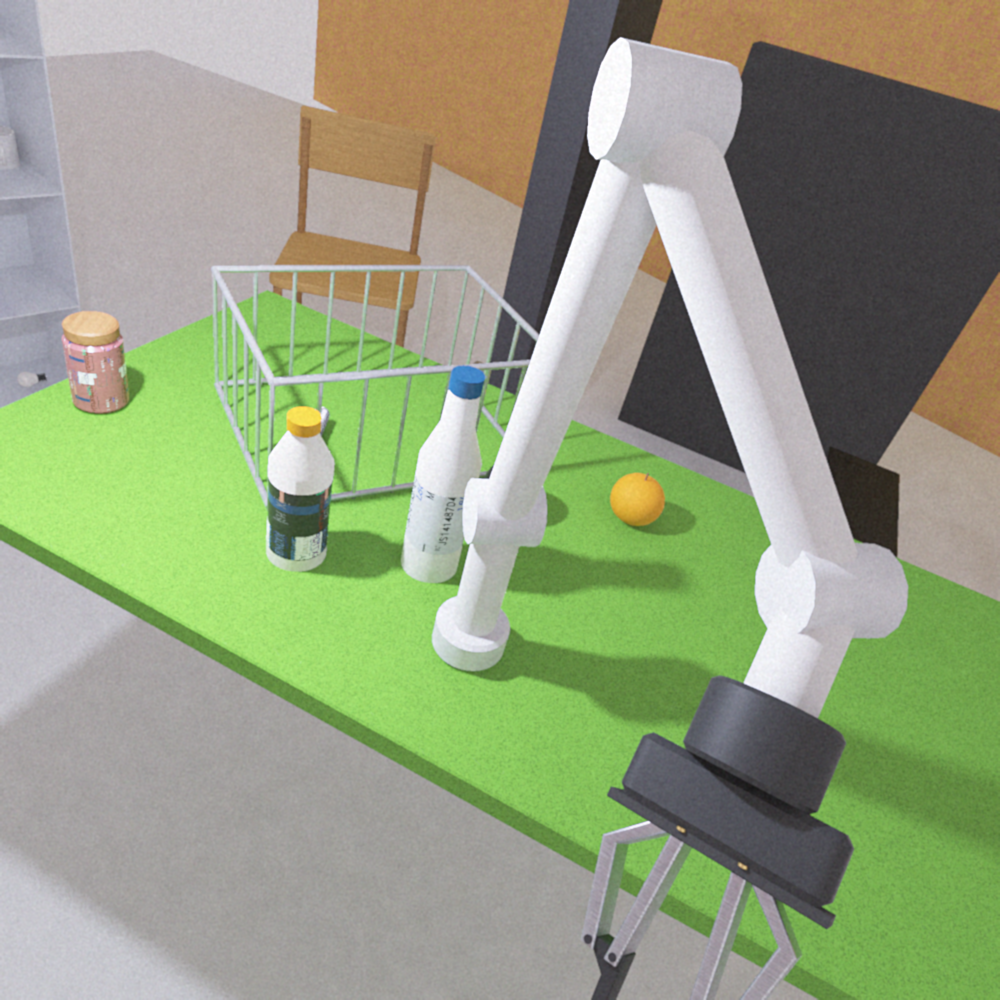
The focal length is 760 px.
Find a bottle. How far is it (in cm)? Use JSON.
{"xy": [444, 483], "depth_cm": 70.8}
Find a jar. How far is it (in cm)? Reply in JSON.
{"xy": [95, 362], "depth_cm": 84.3}
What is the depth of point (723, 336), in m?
0.387
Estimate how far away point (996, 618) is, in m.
0.943
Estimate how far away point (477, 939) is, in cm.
139.7
